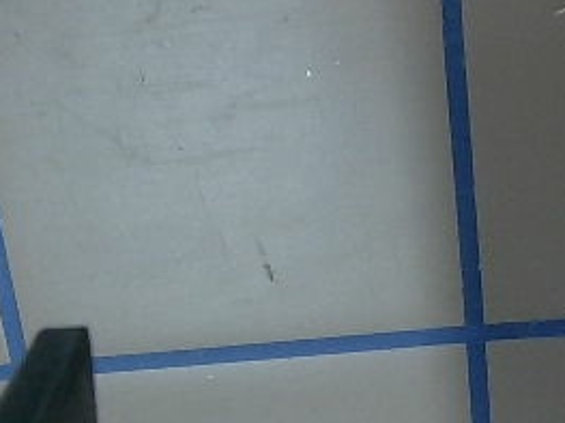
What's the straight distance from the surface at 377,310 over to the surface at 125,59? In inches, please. 7.1 in.
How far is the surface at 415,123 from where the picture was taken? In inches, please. 19.0 in.
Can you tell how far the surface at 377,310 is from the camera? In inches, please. 20.6 in.
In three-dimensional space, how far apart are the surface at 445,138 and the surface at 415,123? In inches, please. 0.7 in.
